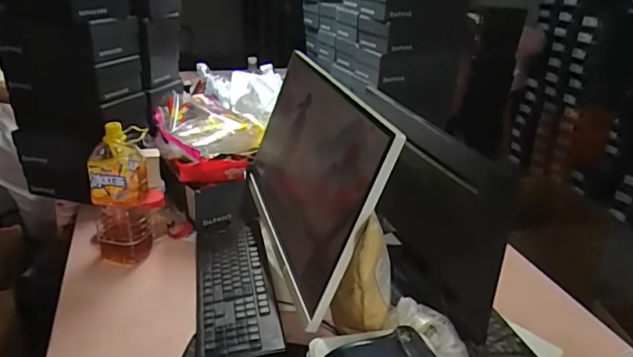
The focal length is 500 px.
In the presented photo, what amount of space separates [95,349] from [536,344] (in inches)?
30.40

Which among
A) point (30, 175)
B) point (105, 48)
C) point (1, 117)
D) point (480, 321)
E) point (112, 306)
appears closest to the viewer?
point (480, 321)

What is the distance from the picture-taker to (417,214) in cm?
92.8

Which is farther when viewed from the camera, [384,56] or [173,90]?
[384,56]

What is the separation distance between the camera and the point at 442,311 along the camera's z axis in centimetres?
89.0

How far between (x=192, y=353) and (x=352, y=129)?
0.457 meters

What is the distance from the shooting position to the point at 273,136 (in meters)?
1.305

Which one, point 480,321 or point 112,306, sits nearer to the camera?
point 480,321

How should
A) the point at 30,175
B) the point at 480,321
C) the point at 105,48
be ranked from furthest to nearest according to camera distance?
the point at 30,175 → the point at 105,48 → the point at 480,321

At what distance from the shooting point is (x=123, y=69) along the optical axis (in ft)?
3.863

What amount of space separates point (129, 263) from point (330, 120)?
1.724 ft

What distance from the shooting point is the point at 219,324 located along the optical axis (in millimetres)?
900

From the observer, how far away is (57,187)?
3.926 feet

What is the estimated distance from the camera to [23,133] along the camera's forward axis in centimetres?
114.6

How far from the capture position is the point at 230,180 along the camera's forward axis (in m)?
1.153

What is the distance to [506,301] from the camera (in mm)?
1110

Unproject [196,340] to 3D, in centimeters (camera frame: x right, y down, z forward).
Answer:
(-20.6, 27.9, 86.9)

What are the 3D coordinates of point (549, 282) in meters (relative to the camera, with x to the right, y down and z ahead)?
(0.504, 0.224, 1.090)

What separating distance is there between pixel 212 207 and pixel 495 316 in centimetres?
65.5

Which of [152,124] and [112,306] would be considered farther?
[152,124]

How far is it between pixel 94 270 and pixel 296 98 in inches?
22.82

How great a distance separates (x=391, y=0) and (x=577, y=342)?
3.410ft

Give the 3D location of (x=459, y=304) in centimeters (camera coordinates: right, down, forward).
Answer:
(24.2, 21.4, 85.8)
